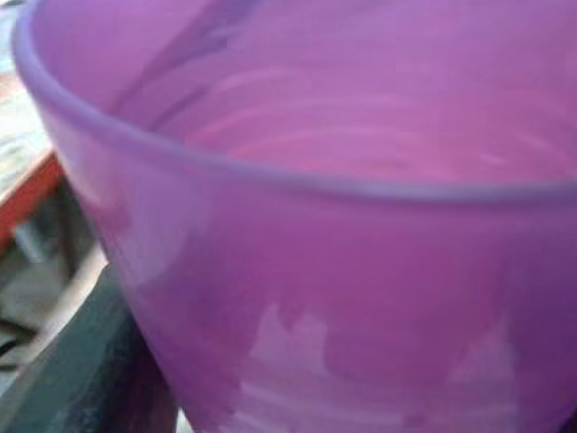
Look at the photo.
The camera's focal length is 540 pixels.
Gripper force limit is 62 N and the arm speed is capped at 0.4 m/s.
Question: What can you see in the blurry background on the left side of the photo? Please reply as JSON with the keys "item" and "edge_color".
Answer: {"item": "what looks like a table or bench", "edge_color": "red-orange"}

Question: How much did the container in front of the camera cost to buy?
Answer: I can't tell its price from a photo.

Question: What distance separates the surface at column 130, row 416 from the camera? Report lengths in centimetres. Just the number.
Answer: 6

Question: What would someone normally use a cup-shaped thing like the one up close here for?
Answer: It's normally used for holding something, such as a drink.

Question: Identify whichever of the surface at column 297, row 243 and the surface at column 23, row 198 lies farther from the camera.
Answer: surface at column 23, row 198

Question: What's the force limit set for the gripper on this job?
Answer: The gripper force limit is 62 N.

Question: how far away is the cup at column 366, row 252 from the camera in this shot
Report lengths in centimetres. Just the number.
Answer: 5

Question: distance from camera to the surface at column 230, row 396? Report lengths in centimetres. Just the number.
Answer: 6

